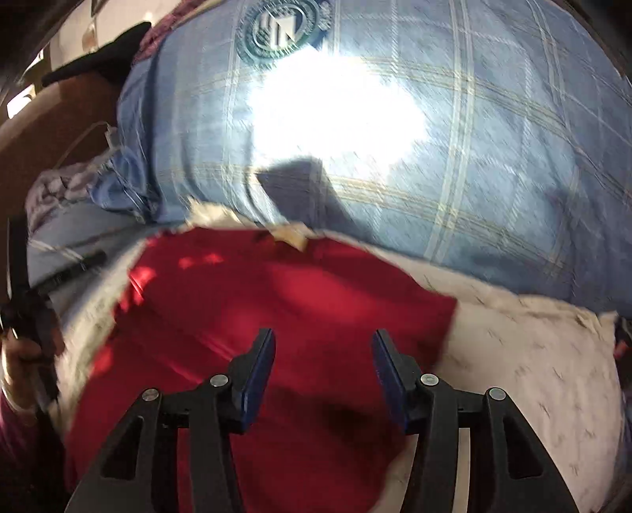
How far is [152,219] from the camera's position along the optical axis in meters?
0.473

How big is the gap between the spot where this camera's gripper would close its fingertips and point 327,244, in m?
0.179

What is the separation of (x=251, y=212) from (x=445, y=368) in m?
0.341

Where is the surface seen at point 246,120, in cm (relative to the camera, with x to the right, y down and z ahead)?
(-10.7, -21.9, 30.0)

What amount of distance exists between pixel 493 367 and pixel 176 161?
1.890 feet

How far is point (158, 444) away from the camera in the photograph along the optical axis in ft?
0.142

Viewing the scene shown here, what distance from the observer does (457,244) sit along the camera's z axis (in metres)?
0.264

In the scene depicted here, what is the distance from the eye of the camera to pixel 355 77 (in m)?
0.223

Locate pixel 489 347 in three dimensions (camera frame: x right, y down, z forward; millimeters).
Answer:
(169, 78, 191)

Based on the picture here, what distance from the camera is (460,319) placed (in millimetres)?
219

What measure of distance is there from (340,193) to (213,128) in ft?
0.798

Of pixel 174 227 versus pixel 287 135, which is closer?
pixel 287 135

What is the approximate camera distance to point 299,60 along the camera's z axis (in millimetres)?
234

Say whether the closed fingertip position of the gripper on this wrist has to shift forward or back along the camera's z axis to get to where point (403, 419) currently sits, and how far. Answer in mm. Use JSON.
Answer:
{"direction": "back", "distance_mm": 69}

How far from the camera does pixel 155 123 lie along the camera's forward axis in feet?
1.229

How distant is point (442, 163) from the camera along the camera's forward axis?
23.0 centimetres

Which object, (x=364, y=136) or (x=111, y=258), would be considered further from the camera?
(x=111, y=258)

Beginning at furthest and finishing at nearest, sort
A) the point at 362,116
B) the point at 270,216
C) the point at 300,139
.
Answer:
the point at 270,216 > the point at 300,139 > the point at 362,116

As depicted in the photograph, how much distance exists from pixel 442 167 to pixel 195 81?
16.85 inches

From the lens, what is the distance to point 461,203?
0.783ft

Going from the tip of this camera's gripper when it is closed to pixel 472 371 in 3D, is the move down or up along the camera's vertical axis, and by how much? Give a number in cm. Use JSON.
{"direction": "down", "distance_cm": 5.8}

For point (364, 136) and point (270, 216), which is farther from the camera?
point (270, 216)

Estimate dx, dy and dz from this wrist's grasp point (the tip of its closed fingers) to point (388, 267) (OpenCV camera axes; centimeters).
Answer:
(7.4, -3.8, 13.2)

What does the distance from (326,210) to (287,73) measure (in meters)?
0.204

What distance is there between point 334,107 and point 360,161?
7.8cm

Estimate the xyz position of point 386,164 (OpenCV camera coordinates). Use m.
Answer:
(0.079, -0.122, 0.259)

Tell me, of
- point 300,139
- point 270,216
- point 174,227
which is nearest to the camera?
point 300,139
